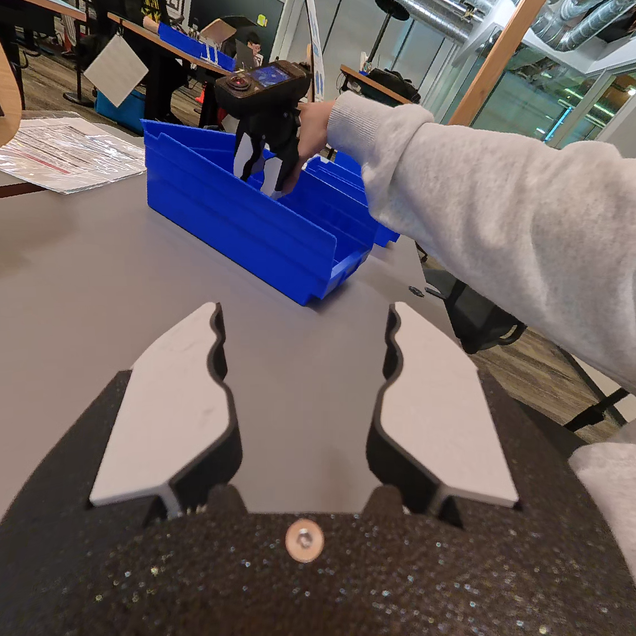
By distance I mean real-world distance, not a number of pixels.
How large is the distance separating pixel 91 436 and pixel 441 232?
38.3 cm

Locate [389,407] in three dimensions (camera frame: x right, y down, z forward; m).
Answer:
(0.017, 0.022, 0.077)

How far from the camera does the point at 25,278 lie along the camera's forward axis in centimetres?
24.9

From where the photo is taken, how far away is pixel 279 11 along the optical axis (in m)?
5.15

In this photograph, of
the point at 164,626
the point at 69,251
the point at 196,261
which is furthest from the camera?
the point at 196,261

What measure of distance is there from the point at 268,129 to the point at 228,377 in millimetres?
332

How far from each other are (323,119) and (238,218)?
17.8cm

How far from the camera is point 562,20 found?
353.3cm

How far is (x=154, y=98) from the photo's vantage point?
8.956ft

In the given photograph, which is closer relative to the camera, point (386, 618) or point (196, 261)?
point (386, 618)

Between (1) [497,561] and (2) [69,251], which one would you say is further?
(2) [69,251]

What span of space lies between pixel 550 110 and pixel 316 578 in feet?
22.86

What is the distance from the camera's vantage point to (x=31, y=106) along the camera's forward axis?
2345 millimetres

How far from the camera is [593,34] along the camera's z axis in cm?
344.2

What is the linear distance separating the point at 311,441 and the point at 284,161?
356mm

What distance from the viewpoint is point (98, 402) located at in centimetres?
7.5

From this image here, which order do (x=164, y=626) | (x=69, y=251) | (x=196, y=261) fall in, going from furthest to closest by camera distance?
(x=196, y=261)
(x=69, y=251)
(x=164, y=626)

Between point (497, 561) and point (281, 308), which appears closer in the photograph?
point (497, 561)

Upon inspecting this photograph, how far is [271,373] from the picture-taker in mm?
283

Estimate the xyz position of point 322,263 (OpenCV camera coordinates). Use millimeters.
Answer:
(4, -61, 349)

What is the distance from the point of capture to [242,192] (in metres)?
0.35

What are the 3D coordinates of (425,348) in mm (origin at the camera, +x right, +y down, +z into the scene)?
(33, 10, 98)
